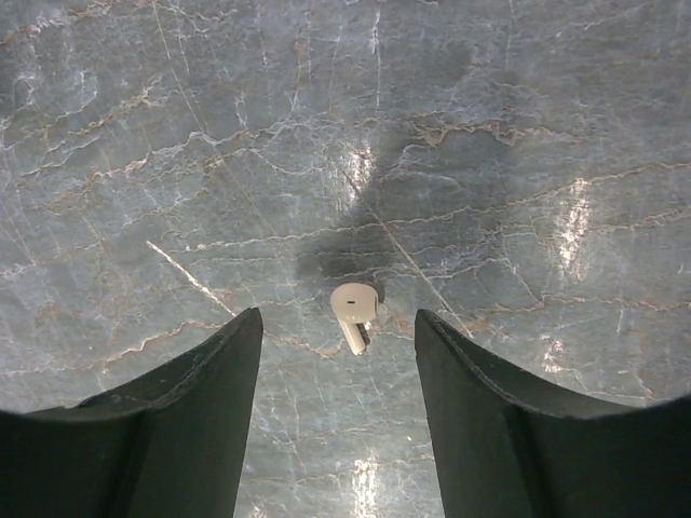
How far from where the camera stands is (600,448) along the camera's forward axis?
0.05m

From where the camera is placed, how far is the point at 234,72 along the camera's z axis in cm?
15.2

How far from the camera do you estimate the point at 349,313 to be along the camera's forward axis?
156 mm

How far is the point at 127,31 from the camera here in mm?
158

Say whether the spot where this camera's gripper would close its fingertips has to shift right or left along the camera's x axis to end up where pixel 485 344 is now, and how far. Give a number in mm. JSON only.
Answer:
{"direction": "right", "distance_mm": 55}

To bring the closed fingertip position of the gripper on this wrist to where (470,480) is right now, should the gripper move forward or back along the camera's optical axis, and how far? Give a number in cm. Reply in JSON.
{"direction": "back", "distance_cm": 6.4}

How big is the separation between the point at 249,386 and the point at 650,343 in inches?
5.27

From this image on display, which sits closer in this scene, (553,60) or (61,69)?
(553,60)

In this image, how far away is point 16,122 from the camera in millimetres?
187

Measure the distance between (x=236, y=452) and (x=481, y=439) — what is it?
6.7 centimetres

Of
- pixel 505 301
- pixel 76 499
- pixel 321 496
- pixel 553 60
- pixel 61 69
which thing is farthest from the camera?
pixel 321 496

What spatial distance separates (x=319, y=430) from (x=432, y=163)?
0.13 metres

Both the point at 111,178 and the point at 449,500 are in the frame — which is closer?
the point at 449,500

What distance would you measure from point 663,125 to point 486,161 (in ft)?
0.16

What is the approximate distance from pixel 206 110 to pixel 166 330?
0.10 meters

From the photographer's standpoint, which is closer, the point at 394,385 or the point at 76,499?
the point at 76,499

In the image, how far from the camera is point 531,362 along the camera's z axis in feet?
0.51

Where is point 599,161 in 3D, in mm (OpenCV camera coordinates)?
(79, -30, 129)

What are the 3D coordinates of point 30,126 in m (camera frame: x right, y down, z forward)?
(-0.139, -0.059, 0.185)

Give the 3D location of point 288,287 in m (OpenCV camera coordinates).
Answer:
(-0.023, 0.011, 0.175)

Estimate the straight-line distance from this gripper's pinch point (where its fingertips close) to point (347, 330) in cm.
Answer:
2.0

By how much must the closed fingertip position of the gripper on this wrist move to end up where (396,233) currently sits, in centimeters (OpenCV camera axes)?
(2.1, -3.0, 0.5)

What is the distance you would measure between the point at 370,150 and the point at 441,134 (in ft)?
0.08

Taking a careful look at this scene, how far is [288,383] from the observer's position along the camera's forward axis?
0.19m

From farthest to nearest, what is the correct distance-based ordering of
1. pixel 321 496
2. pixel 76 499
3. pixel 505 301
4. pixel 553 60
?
pixel 321 496, pixel 505 301, pixel 553 60, pixel 76 499

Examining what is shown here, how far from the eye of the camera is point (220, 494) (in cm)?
9.8

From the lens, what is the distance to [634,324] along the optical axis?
0.14 metres
